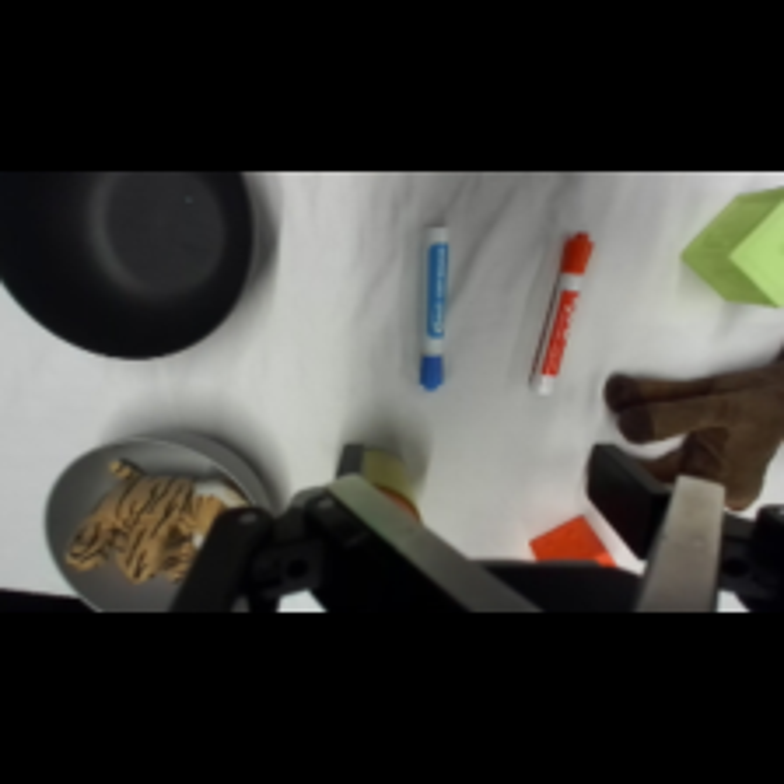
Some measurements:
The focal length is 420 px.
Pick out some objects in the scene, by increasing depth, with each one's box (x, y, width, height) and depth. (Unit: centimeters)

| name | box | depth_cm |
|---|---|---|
| light green block | [682, 189, 102, 119] | 26.6 |
| brown plush toy | [606, 364, 178, 147] | 29.9 |
| red marker | [532, 234, 63, 162] | 30.2 |
| black pan | [0, 172, 252, 188] | 31.8 |
| tiger plush toy | [66, 462, 182, 122] | 32.6 |
| blue marker | [420, 228, 28, 164] | 32.6 |
| gray bowl | [46, 434, 224, 178] | 33.9 |
| red block | [532, 518, 84, 49] | 36.4 |

